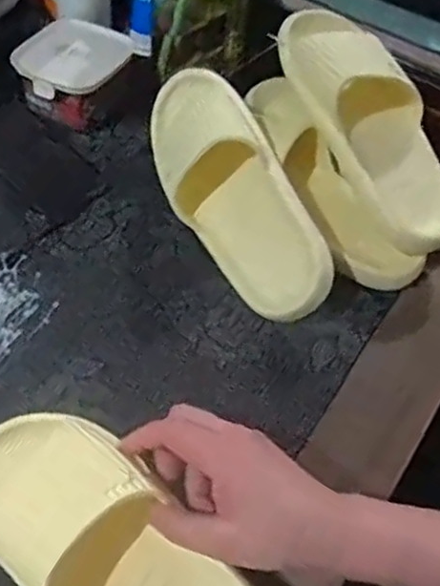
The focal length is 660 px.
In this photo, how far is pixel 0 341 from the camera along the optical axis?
0.544 meters

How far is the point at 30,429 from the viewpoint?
0.476 meters

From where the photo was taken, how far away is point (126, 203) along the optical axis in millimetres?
649

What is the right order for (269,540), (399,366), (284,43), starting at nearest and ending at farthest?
(269,540), (284,43), (399,366)

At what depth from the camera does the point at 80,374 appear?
542 mm

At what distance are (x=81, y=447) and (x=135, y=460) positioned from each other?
0.125 ft

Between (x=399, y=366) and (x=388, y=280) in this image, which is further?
(x=399, y=366)

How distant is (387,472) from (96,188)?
1.372ft

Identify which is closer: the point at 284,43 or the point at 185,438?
the point at 185,438

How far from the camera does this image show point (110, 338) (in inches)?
22.11

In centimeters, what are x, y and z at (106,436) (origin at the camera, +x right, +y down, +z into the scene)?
(-8.0, 10.0, 47.6)

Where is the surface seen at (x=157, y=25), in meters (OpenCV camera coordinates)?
(-0.069, -0.302, 0.721)

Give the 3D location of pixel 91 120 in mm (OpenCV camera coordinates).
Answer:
(-136, -181, 681)

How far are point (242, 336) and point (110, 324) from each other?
0.370ft

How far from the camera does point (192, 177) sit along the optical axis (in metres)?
0.591

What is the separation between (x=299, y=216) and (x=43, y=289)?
230 mm

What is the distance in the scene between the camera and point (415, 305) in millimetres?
686

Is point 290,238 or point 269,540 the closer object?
point 269,540

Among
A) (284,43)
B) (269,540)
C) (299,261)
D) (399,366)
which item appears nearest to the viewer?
(269,540)

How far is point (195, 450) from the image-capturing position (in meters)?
0.435

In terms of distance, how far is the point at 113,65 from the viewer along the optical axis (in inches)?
27.30

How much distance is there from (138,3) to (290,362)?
0.458 metres

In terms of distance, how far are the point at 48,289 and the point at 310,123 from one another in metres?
0.298
